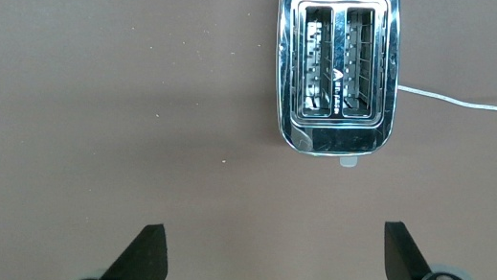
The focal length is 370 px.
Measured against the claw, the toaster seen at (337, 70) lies right.
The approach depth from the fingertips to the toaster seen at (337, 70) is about 313 millimetres.
